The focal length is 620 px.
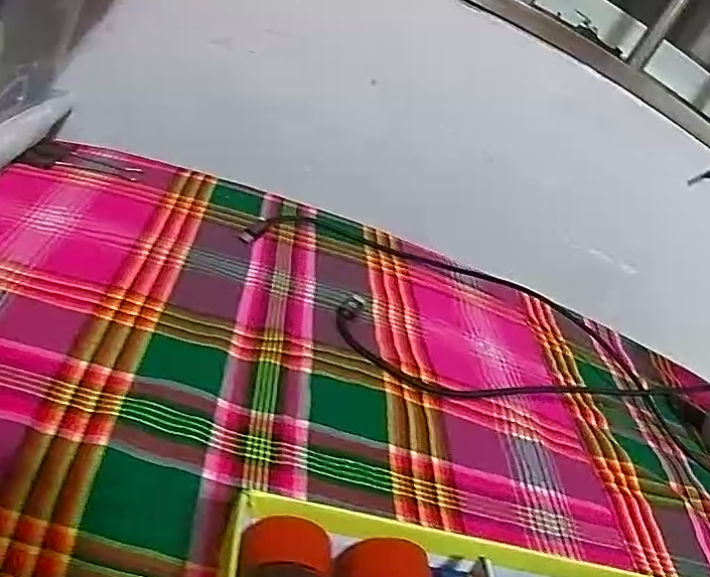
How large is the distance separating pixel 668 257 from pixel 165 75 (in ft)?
1.950

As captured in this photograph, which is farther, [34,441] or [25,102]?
[25,102]

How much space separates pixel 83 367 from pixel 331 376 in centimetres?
11.3

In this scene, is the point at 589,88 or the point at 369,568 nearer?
the point at 369,568

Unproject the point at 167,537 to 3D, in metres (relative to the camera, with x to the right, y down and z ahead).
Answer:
(-0.062, 0.075, 0.180)

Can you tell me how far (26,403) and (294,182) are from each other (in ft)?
1.481

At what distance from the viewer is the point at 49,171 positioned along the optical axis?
0.383 metres

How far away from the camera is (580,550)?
24.6 centimetres

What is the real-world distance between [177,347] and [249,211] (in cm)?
17.6

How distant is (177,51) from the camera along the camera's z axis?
558mm

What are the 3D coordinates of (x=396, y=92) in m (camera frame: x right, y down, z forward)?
(0.035, -0.198, 0.596)

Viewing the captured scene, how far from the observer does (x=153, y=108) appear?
22.83 inches

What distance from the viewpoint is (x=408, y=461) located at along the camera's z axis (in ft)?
0.836

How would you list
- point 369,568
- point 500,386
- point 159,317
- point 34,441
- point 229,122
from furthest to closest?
point 229,122 → point 500,386 → point 159,317 → point 34,441 → point 369,568

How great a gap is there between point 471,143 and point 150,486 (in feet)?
1.688

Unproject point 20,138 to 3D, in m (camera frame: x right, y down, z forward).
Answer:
(-0.254, -0.133, 0.421)

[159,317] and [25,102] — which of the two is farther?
[25,102]

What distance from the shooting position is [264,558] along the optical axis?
15.1 cm

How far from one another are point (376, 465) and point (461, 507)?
0.132 ft

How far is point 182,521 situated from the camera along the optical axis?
0.188 m

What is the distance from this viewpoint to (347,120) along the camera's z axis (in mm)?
605

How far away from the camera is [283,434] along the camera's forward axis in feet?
0.795

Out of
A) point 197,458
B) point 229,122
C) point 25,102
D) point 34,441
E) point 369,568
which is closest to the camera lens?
point 369,568
